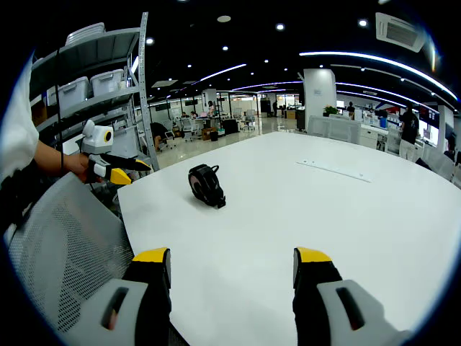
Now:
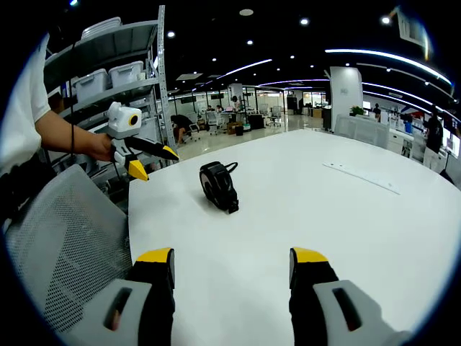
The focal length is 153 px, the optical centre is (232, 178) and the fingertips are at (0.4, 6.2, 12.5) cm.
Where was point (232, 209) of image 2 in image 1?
[220, 204]
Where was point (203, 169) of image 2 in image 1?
[192, 171]
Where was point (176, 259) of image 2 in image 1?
[172, 259]
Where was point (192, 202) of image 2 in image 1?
[182, 202]
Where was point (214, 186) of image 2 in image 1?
[203, 185]
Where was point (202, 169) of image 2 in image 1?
[191, 172]
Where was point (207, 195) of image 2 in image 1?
[196, 195]
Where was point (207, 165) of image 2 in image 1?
[196, 167]
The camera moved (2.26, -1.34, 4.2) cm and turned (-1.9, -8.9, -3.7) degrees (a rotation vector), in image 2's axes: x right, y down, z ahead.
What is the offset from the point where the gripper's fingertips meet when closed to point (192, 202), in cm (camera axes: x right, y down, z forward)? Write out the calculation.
In image 1: (182, 202)
Lens distortion: too large to triangulate
Depth ≈ 33.9 cm
Right of the camera ≈ -9.2 cm
Down from the camera ≈ 5.7 cm
From the fingertips = (right, down, depth) − fingertips = (-9.2, 5.7, 33.9) − (0.4, 6.2, 12.5) = (-9.6, -0.5, 21.4) cm
If I closed now, would that point be between the fingertips? no
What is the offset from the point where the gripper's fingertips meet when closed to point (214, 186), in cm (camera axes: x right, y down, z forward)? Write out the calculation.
In image 1: (203, 185)
Lens distortion: small
Corrected for the turn = (203, 185) rotated by (1.9, 8.9, 3.7) degrees = (227, 179)
Shift in x = 227 − 214 = 13 px
Pixels from centre = 227 − 232 = -5 px
Depth = (focal length × move right − pixels from centre × move ahead) / shift = (153 × 2.26 − (-5) × 4.2) / 13 = (345.78 − (-21)) / 13 = 366.78 / 13 = 28.2 cm
Right of the camera = (x − centre x) × depth / focal length = (214 − 232) × 28.2 / 153 = -3.3 cm
Down from the camera = (y − centre y) × depth / focal length = (186 − 178) × 28.2 / 153 = 1.5 cm
From the fingertips = (right, down, depth) − fingertips = (-3.3, 1.5, 28.2) − (0.4, 6.2, 12.5) = (-3.7, -4.7, 15.7) cm
If I closed now, would that point be between the fingertips? no
